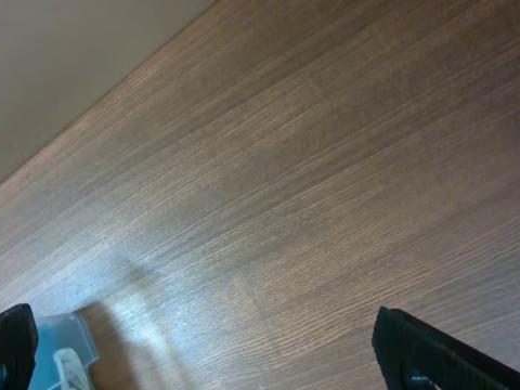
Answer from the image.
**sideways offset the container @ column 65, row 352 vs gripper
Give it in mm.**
Left by 164mm

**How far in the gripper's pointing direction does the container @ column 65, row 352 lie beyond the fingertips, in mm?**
Roughly 204mm

